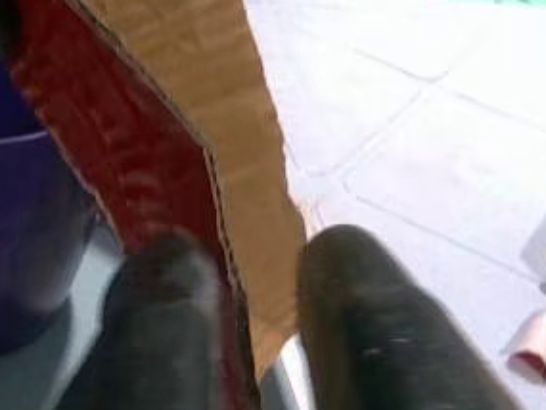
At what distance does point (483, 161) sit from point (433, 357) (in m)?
0.29

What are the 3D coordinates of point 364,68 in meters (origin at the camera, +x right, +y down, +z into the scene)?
(0.044, -0.068, 0.387)

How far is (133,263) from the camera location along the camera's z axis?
9.7 cm

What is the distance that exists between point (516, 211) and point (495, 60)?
0.423ft

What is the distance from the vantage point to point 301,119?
1.111 feet

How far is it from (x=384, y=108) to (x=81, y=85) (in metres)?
0.26

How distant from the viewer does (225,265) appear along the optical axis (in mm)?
116

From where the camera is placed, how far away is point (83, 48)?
11.5cm

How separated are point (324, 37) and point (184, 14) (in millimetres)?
256

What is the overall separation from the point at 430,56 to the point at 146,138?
12.57 inches

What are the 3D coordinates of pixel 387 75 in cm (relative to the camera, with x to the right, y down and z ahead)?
(5.5, -6.3, 38.6)

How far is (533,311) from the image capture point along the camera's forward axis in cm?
28.4

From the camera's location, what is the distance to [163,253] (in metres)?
0.10

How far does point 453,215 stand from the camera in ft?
1.03

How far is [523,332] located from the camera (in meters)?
0.28

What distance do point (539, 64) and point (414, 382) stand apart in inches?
15.85

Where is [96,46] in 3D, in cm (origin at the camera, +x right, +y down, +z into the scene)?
(-2.7, -2.4, 11.4)

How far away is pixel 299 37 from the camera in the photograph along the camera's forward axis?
39.4 centimetres
